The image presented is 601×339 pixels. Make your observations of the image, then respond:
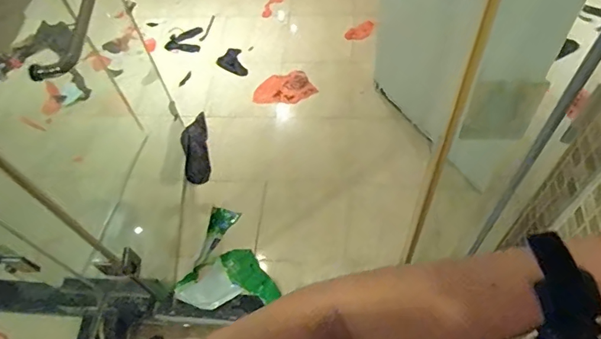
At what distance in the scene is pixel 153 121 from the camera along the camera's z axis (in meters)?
1.903

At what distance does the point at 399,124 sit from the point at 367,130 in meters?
0.140

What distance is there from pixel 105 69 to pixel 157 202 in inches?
29.22

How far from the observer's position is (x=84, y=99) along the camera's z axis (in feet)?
6.666

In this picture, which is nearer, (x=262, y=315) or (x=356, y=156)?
(x=262, y=315)

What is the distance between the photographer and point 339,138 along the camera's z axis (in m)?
1.783

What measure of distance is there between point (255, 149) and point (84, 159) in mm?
668

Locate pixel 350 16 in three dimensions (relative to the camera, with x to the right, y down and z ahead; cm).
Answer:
(22.9, -69.9, 213.5)

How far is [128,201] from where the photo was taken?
5.653ft

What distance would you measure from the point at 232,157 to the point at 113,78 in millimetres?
722

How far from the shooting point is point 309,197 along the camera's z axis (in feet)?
5.382

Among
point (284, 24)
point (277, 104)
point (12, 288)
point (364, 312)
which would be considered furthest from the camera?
point (284, 24)

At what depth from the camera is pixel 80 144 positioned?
6.050ft

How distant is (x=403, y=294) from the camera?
1.078 feet

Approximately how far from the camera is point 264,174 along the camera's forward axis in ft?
5.547

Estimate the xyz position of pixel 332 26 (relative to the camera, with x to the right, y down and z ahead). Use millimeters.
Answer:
(144, -652, 2123)

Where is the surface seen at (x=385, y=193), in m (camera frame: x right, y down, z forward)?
(0.298, 0.084, 1.631)

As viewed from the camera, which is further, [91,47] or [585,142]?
[91,47]

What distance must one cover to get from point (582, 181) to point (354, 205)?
1.045 m

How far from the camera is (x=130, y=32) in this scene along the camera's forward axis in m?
2.181

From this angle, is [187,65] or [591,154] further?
[187,65]

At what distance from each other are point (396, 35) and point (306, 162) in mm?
613

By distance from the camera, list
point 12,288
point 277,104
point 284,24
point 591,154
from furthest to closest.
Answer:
point 284,24
point 277,104
point 12,288
point 591,154
